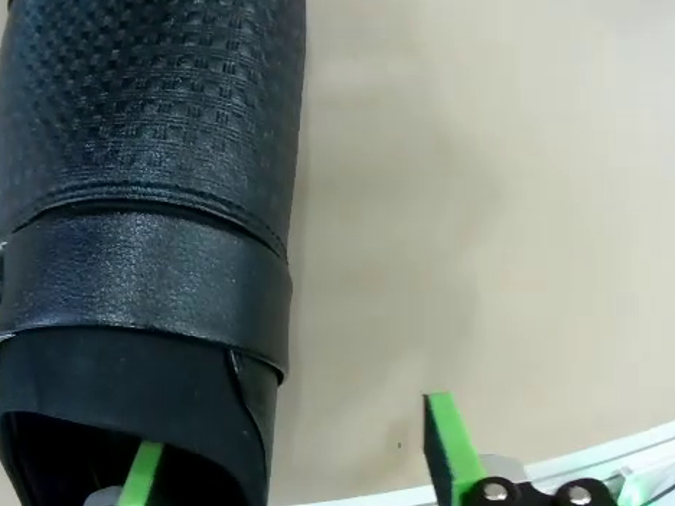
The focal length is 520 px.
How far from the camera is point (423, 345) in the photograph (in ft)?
0.675

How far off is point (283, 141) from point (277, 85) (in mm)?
14

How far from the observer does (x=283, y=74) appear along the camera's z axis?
0.124m

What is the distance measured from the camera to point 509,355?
216 mm

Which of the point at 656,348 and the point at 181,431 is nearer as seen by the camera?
the point at 181,431

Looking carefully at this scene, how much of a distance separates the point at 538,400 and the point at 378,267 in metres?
0.109

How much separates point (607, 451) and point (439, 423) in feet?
1.423

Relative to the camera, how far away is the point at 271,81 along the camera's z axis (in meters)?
0.120

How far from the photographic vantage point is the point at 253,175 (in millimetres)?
113

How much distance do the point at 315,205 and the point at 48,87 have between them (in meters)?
0.097

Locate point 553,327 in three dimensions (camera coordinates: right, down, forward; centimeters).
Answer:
(9.5, 3.2, 21.5)

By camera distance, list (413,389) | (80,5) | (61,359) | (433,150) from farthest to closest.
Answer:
1. (413,389)
2. (433,150)
3. (80,5)
4. (61,359)

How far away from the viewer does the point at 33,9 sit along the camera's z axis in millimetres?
108

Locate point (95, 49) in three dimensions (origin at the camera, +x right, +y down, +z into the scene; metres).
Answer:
(-0.054, -0.047, 0.105)

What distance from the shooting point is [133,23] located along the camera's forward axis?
0.106 meters

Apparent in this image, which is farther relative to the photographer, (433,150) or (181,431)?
(433,150)

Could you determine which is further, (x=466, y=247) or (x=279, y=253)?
(x=466, y=247)

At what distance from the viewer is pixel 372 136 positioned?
17.4 cm

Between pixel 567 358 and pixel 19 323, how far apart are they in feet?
0.715

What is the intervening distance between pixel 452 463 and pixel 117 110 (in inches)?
4.24

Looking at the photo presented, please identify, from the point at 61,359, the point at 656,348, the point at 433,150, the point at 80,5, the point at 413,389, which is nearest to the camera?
the point at 61,359

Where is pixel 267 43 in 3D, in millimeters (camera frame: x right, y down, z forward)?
(-16, -50, 119)

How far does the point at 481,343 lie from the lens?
0.691ft
